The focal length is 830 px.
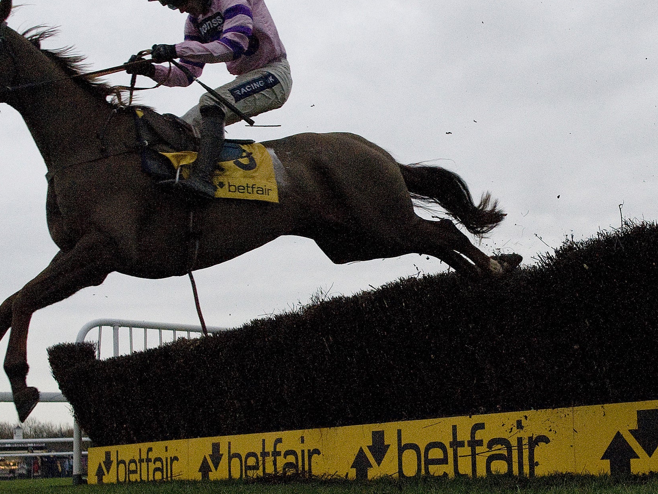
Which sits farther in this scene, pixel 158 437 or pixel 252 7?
pixel 158 437

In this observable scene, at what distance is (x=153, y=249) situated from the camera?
180 inches

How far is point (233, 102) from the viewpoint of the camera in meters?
4.91

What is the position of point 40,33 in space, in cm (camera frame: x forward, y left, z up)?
(503, 176, 130)

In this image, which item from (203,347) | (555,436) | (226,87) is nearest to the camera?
(555,436)

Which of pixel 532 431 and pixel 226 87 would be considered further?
pixel 226 87

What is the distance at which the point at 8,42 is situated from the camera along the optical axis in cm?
467

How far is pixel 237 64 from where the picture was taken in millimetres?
5183

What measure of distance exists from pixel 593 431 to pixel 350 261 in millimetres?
2051

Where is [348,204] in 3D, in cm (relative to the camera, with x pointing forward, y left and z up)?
(518, -12, 27)

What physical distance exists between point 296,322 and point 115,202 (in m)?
1.56

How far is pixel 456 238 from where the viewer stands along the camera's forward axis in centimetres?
546

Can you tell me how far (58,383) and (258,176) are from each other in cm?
423

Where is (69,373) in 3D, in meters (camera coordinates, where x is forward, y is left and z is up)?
(7.75, 2.42, -1.18)

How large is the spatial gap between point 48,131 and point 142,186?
25.0 inches

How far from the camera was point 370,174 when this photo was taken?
208 inches

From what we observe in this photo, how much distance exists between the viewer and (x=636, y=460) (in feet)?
12.4

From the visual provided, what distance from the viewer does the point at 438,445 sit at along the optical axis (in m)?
4.56

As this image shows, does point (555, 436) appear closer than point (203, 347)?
Yes

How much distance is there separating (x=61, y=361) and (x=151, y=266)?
378 centimetres

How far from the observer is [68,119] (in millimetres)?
4688

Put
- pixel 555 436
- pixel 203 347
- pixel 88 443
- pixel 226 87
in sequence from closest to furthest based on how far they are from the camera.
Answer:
pixel 555 436, pixel 226 87, pixel 203 347, pixel 88 443

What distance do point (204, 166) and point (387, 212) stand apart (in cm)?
128
